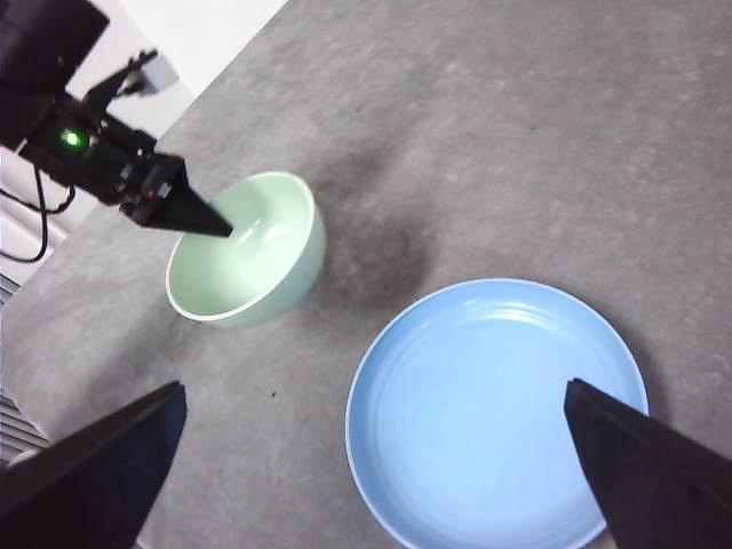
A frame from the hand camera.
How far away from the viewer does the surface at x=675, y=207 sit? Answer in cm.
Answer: 39.9cm.
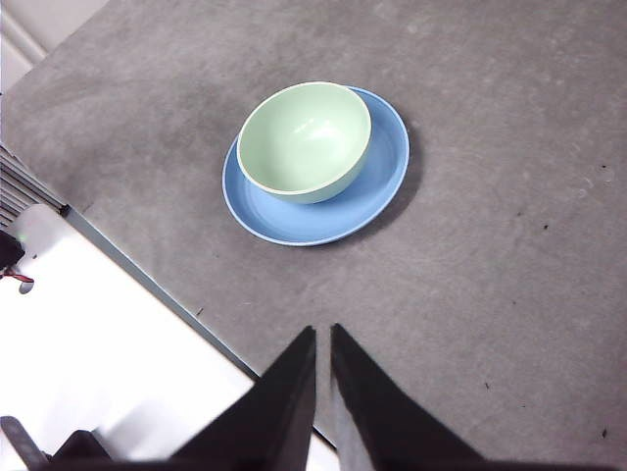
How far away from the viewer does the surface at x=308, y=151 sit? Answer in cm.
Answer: 47.7cm.
